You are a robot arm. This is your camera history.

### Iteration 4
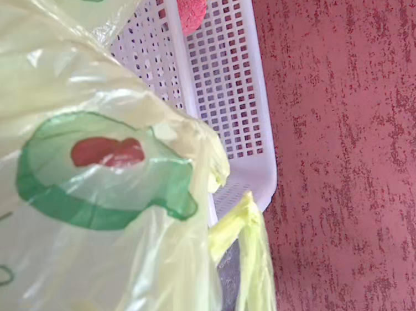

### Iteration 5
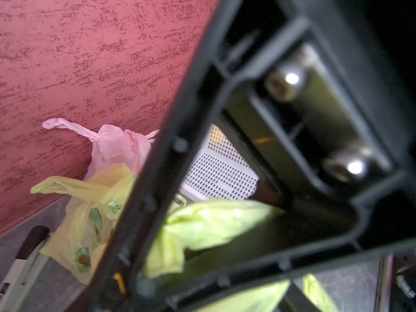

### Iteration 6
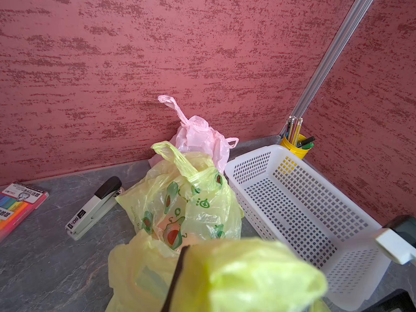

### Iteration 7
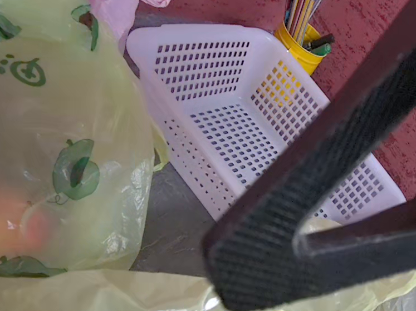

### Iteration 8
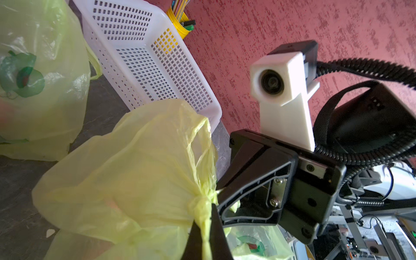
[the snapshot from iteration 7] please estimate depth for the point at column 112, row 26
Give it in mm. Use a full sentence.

The depth of the point at column 112, row 26 is 396mm.

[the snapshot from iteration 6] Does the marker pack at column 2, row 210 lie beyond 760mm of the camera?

no

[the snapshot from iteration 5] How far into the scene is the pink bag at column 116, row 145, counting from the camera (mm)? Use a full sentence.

In camera coordinates, the pink bag at column 116, row 145 has a depth of 395mm.

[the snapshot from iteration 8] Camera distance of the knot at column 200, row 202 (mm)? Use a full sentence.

The knot at column 200, row 202 is at a depth of 91mm.

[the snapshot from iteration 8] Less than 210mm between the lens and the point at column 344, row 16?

no

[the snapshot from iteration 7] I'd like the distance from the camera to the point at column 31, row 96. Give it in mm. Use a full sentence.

The distance from the camera to the point at column 31, row 96 comes out to 278mm.

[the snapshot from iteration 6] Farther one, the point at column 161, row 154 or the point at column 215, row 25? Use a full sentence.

Checking the point at column 161, row 154 against the point at column 215, row 25, the farther from the camera turns out to be the point at column 215, row 25.

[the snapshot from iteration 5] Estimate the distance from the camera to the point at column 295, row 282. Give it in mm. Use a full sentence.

The estimated depth of the point at column 295, row 282 from the camera is 208mm.

